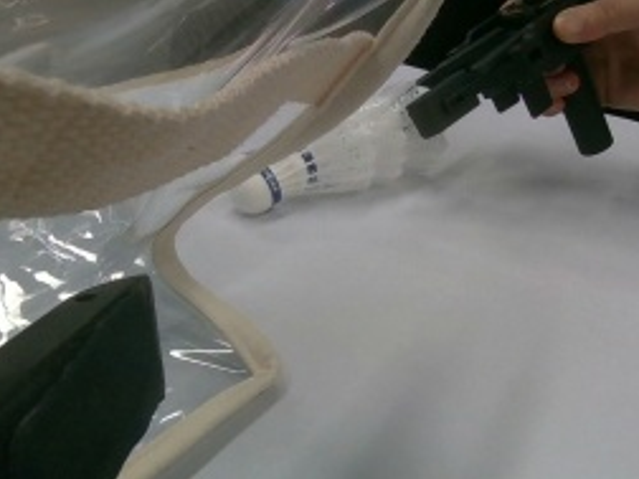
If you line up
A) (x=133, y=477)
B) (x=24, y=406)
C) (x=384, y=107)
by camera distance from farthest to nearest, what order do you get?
(x=384, y=107), (x=133, y=477), (x=24, y=406)

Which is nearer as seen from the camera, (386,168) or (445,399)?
(445,399)

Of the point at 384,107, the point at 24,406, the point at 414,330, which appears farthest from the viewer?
the point at 384,107

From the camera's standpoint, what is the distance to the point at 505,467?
6.71 inches

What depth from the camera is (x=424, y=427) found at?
0.183 meters

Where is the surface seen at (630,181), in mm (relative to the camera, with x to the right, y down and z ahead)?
(241, -46, 408)

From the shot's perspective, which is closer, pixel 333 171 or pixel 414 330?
pixel 414 330

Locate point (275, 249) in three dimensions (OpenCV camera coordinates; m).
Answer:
(-0.021, 0.005, 0.274)

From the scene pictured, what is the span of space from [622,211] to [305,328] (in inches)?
10.02

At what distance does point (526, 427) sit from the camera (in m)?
0.186

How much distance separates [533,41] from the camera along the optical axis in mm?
305

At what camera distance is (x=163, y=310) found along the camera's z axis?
0.225 meters

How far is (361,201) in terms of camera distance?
0.327 m

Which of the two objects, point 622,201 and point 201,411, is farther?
point 622,201

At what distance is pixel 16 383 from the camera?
0.063 meters

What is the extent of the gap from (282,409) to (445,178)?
0.230 metres

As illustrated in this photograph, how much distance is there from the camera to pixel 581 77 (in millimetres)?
323

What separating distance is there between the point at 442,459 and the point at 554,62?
0.783ft

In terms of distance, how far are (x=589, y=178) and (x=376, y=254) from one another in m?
0.220

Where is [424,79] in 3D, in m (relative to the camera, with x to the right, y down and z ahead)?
(0.066, -0.099, 0.341)

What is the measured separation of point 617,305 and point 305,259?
0.156 meters

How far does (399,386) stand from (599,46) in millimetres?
261

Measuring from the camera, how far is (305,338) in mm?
220
